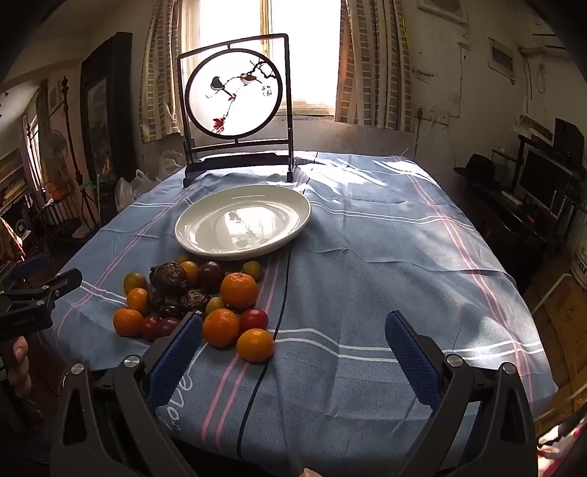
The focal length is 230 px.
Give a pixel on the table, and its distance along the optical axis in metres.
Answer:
(404, 257), 0.333 metres

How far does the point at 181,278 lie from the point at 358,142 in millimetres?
1267

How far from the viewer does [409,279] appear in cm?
29.2

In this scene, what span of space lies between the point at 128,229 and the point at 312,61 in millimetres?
1289

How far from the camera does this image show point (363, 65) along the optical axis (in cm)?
79.5

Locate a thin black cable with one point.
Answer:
(285,294)

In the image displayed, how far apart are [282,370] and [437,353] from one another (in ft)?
0.50

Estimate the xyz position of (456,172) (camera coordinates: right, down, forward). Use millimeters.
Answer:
(970, -467, 1044)

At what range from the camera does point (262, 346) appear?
0.661 feet

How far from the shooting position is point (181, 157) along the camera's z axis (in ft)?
4.37

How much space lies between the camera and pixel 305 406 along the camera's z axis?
16.0 centimetres

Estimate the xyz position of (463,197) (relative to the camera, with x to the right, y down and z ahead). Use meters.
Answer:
(1.137, -0.351, 1.185)

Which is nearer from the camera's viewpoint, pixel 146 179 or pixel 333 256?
pixel 333 256

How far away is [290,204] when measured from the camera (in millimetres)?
456

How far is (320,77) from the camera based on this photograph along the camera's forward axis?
103.9 centimetres

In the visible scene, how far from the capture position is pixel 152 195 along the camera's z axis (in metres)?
0.58

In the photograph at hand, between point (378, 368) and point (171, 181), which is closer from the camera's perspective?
point (378, 368)

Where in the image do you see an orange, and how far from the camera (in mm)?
(221, 327), 213 mm

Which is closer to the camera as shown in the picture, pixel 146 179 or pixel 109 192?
pixel 146 179

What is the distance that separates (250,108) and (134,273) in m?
0.56
